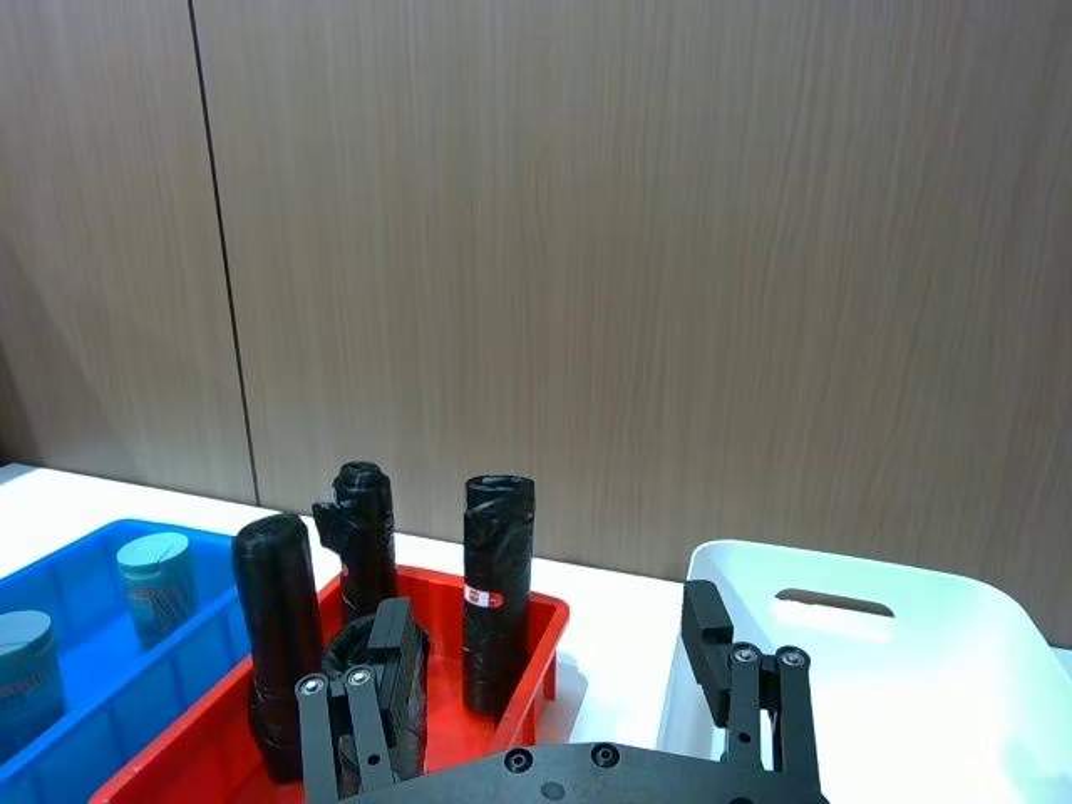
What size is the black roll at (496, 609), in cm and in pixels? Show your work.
Actual size ~ 16.4 cm
Endpoints: (495, 716), (499, 476)
Apparent size = sqrt((499 - 495)**2 + (716 - 476)**2) = 240 px
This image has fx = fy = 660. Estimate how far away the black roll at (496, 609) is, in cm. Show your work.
Depth = focal length * actual size / apparent size = 660 * 16.4 / 240 = 45.1 cm
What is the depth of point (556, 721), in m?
0.458
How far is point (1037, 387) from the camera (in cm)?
48.2
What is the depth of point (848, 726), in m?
0.448
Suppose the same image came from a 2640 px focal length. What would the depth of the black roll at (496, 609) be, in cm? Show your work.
Depth = focal length * actual size / apparent size = 2640 * 16.4 / 240 = 180.4 cm
